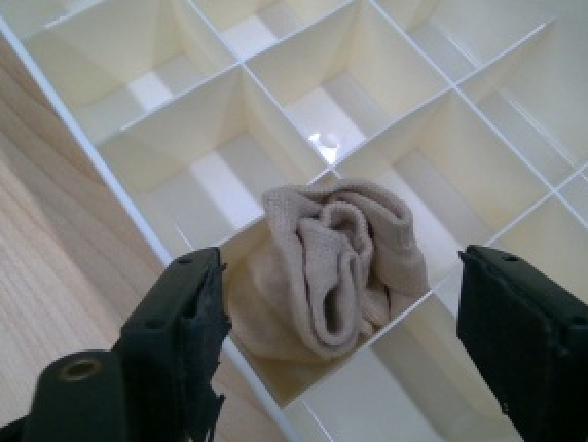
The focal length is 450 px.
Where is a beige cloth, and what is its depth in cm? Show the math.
Pixel: (329, 280)
Edges: (314, 185), (335, 357)
Size in pixels = √((335 − 314)² + (357 − 185)²) = 173 px
Physical size ≈ 5.4 cm
Depth = focal length × physical size / size in pixels = 450 × 5.4 / 173 = 14.0 cm
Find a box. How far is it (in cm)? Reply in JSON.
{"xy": [539, 116], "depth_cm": 22.3}
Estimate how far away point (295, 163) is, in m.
0.195
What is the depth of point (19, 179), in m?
0.207
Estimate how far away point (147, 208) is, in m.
0.203
